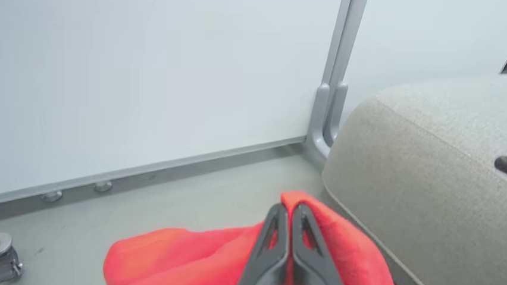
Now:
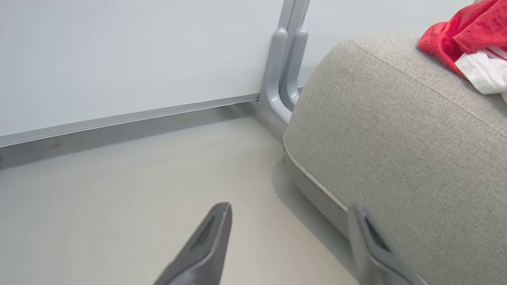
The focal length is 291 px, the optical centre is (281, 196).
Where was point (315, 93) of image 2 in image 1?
[344, 138]
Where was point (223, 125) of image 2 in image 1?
[276, 161]
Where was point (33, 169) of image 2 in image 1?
[134, 193]
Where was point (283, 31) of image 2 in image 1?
[326, 86]
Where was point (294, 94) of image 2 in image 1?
[335, 135]
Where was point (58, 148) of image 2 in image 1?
[151, 179]
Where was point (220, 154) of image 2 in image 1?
[271, 185]
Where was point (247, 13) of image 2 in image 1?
[295, 75]
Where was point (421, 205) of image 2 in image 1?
[429, 230]
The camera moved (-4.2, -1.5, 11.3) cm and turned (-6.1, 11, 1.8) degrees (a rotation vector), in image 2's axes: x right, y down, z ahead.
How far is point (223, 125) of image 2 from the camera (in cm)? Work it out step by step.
Match in image 1: (276, 161)
Lens distortion: small
With the camera's turn undone = (276, 161) rotated by (6.1, -11, -1.8) degrees = (217, 129)
Shift in x = 217 - 223 = -6 px, too small to triangulate
Depth by eye ≈ 73.9 cm
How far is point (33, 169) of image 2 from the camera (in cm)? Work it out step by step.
Match in image 1: (134, 193)
Lens distortion: too large to triangulate
Depth by eye ≈ 49.6 cm
